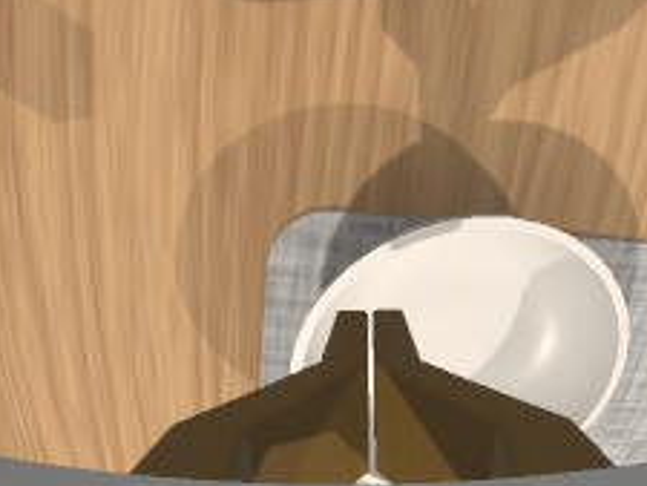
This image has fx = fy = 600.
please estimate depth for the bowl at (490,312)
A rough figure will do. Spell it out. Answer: seventeen centimetres
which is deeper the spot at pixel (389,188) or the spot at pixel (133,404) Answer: the spot at pixel (133,404)
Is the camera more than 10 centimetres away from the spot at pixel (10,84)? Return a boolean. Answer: true
